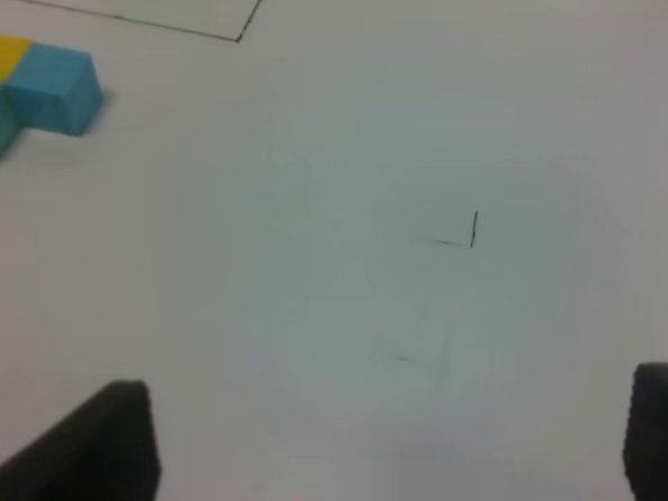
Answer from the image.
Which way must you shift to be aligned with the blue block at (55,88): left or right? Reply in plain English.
For the blue block at (55,88), it's left.
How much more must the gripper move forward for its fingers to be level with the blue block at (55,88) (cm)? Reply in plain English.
Close to 34.2cm.
